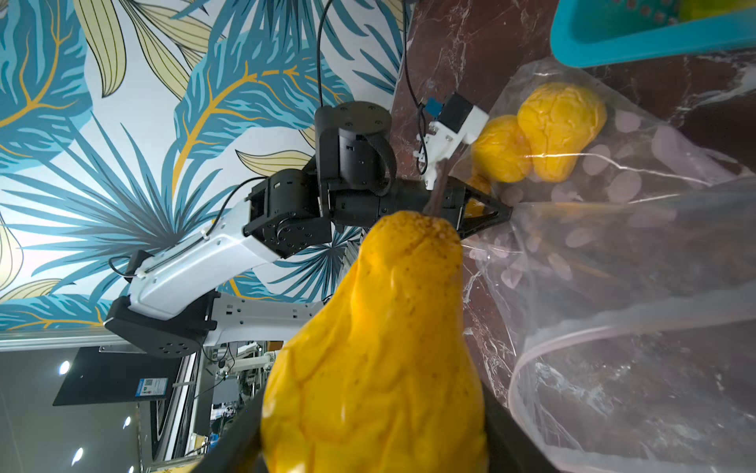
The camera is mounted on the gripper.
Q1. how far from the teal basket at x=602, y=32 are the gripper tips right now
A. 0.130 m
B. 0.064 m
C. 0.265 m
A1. C

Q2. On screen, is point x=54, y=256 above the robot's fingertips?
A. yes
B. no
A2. A

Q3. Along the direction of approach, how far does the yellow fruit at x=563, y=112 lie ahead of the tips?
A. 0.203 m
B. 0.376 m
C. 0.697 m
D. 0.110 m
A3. A

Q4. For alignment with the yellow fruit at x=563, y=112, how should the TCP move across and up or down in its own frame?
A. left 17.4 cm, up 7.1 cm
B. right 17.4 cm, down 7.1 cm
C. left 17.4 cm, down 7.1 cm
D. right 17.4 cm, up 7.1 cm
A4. D

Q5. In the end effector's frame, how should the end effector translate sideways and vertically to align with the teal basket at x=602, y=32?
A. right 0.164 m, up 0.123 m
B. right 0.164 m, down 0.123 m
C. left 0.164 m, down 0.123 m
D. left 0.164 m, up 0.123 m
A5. A

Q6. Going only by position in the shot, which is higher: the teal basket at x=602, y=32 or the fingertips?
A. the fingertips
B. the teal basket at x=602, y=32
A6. B

